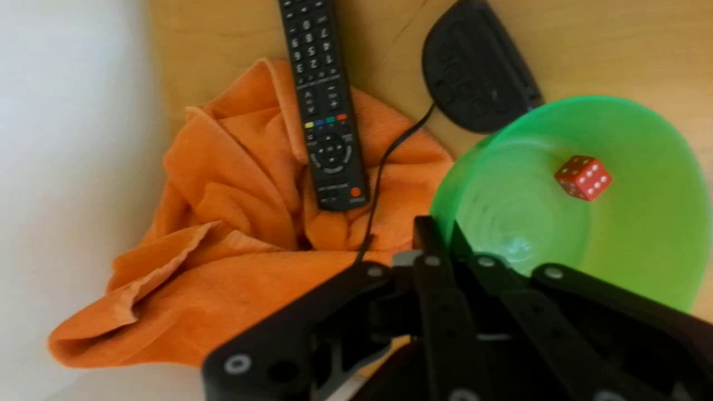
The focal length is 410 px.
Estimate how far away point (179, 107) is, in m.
0.474
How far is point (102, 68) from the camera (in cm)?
46.7
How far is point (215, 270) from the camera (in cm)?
35.1
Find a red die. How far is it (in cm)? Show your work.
Pixel: (584, 178)
Opposite edges: (568, 161), (599, 194)
Apparent span = √((599 − 568)² + (194 − 161)²) = 45 px
Physical span ≈ 2.2 cm
Depth = focal length × physical span / apparent span = 410 × 2.2 / 45 = 20.0 cm
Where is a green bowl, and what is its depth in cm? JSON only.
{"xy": [657, 240], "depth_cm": 18.4}
